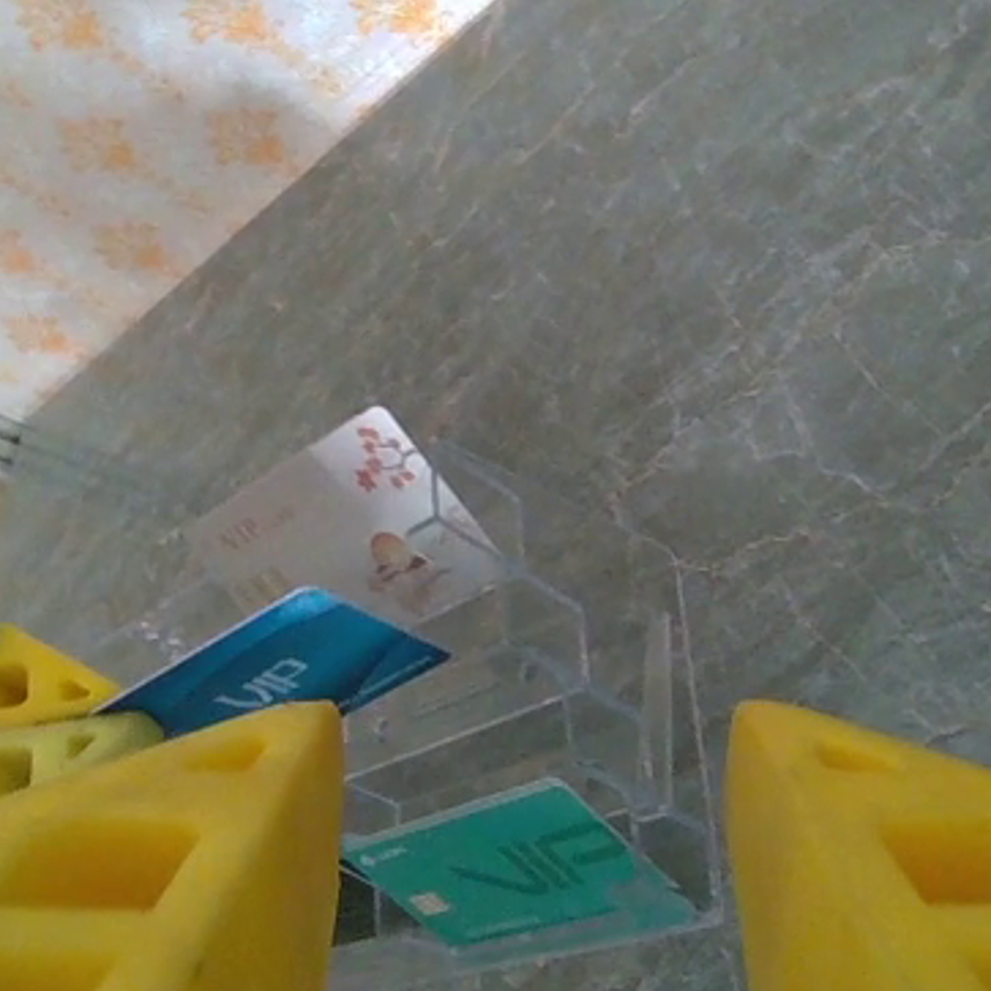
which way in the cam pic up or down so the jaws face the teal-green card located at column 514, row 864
Down
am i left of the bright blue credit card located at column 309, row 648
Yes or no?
No
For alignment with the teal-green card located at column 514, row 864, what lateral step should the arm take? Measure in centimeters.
Left 0.6cm
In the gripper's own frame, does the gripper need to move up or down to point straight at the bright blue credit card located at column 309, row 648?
Down
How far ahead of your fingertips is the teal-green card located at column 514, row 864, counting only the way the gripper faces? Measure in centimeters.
Roughly 12.1cm
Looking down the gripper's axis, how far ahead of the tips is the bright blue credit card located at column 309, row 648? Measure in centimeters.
Roughly 10.9cm
